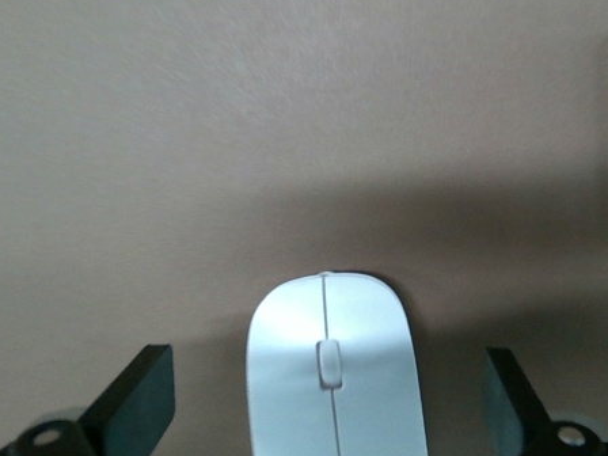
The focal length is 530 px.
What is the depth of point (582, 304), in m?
0.184
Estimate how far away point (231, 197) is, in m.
0.183
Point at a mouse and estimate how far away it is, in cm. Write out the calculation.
Location: (333, 375)
Edge pixels: (248, 385), (417, 373)
Span in pixels = √((417 - 248)² + (385 - 373)²) = 169 px
True span ≈ 5.8 cm
Distance from the camera = focal length × true span / span in pixels = 530 × 5.8 / 169 = 18.2 cm
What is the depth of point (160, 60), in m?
0.180
